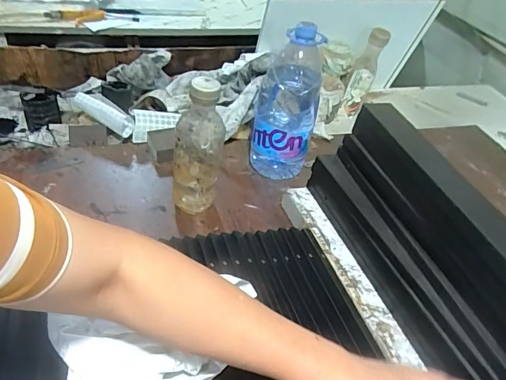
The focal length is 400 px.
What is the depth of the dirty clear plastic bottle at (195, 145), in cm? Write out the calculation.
Opposite edges: (204, 76), (193, 215)
Physical size ~ 20.7 cm
Size in the image = sqrt((204 - 193)**2 + (215 - 76)**2) = 139 px
Depth = focal length * physical size / size in the image = 400 * 20.7 / 139 = 59.6 cm
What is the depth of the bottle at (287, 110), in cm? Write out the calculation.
Opposite edges: (306, 21), (270, 179)
Physical size ~ 27.6 cm
Size in the image = sqrt((306 - 270)**2 + (179 - 21)**2) = 162 px
Depth = focal length * physical size / size in the image = 400 * 27.6 / 162 = 68.1 cm
